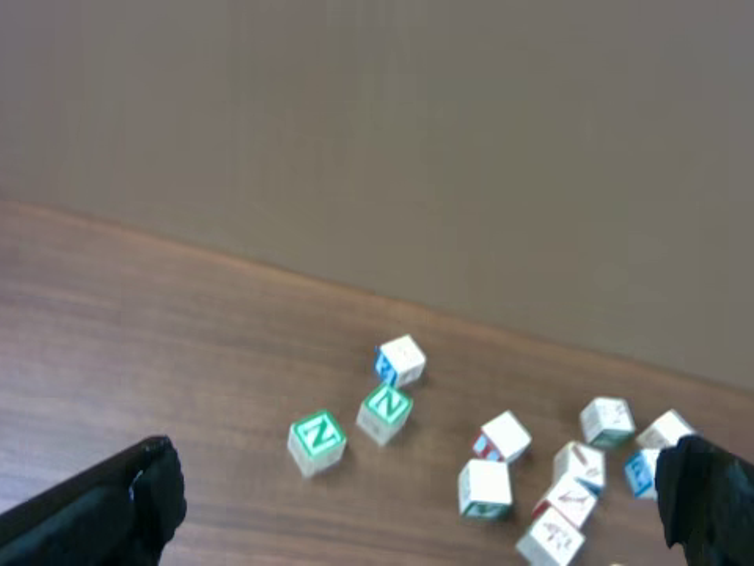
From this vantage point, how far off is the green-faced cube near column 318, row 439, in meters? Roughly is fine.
0.35 m.

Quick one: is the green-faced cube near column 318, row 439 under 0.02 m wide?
Nope.

